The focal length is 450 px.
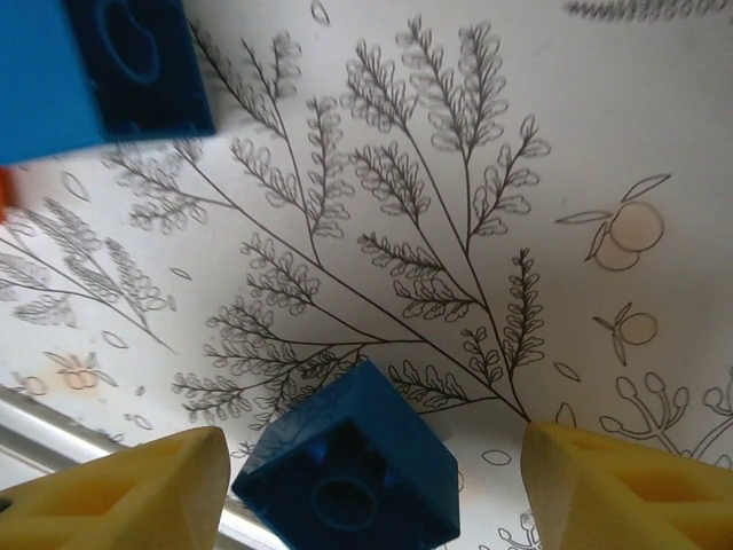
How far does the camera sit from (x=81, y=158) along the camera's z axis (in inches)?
3.70

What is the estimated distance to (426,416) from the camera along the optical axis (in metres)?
0.10

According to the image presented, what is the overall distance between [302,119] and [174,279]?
0.05m

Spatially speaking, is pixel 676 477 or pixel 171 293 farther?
pixel 171 293

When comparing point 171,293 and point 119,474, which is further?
point 171,293

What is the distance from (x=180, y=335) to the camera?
0.341 ft

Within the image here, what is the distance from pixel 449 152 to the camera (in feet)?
0.27

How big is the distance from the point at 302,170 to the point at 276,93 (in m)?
0.01

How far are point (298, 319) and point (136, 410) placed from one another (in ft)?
0.17

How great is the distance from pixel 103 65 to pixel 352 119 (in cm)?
4.0

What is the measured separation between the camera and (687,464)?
7.0cm

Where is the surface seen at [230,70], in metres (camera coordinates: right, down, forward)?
(-0.026, -0.038, 0.083)

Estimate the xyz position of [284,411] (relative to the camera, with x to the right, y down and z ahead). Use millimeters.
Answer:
(-20, 33, 106)

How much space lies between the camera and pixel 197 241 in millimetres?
96

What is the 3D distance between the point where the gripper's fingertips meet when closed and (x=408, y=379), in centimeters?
1.5

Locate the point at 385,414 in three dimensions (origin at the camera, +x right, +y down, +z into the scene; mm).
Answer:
(3, 27, 85)

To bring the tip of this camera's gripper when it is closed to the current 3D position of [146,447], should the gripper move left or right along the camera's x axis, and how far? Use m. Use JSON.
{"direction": "left", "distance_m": 0.042}

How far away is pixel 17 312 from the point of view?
11.0 cm

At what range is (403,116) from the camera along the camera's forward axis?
0.266 ft

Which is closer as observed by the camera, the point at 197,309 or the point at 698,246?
the point at 698,246

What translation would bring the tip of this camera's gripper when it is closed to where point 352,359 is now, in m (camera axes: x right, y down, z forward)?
(-0.005, -0.017, 0.005)

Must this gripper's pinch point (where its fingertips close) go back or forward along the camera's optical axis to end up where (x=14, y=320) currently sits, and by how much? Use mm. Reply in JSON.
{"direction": "forward", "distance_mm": 18}

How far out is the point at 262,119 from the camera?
8.5 cm

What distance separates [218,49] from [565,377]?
9.4 cm

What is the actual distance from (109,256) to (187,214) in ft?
0.07
